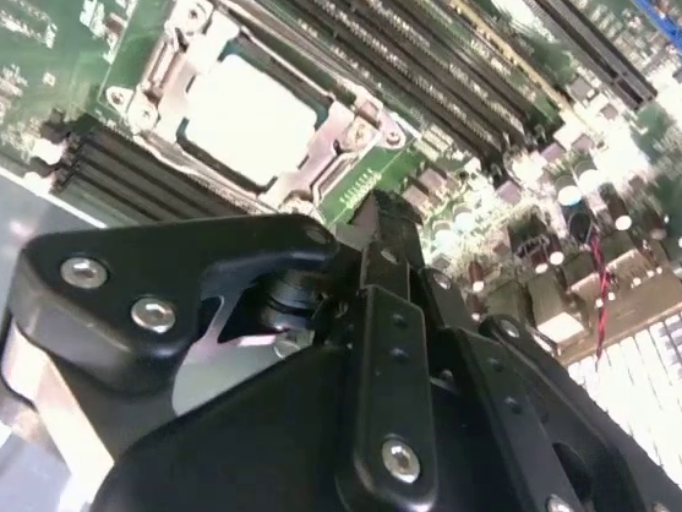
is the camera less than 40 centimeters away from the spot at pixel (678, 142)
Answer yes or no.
yes
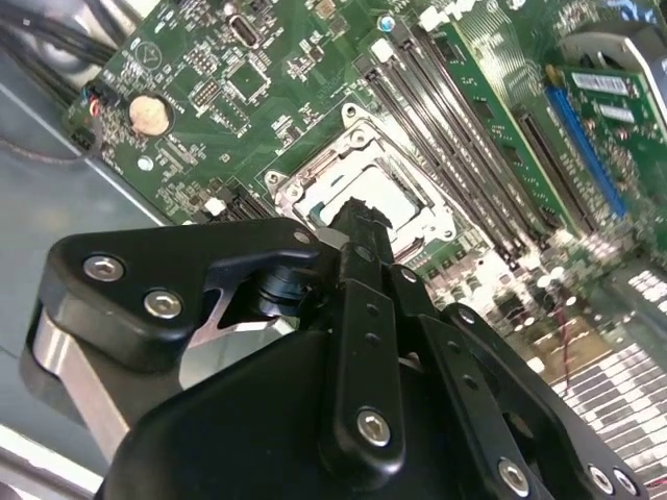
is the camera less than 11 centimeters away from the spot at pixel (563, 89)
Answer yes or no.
no
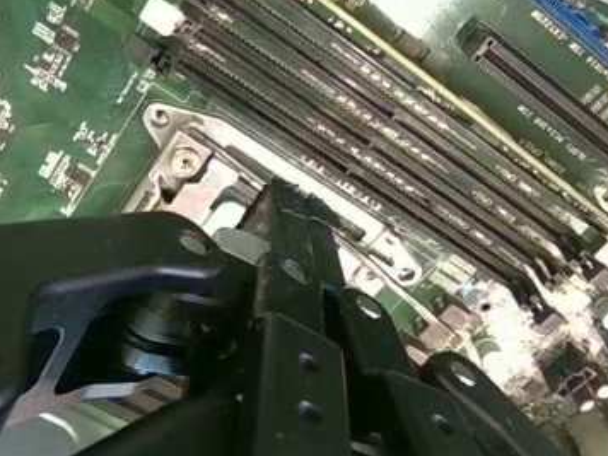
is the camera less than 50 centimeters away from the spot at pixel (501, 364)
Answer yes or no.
yes
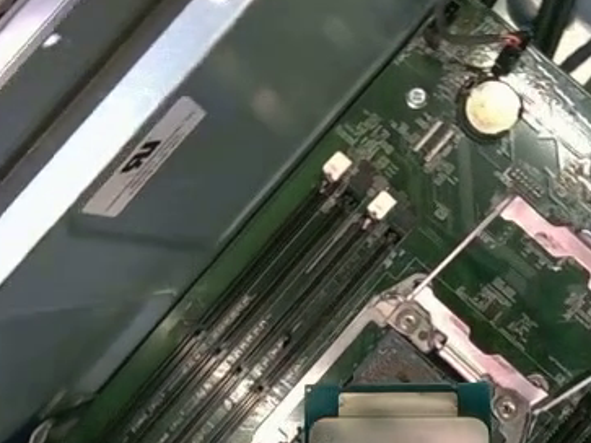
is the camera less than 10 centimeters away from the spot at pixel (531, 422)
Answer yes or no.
no
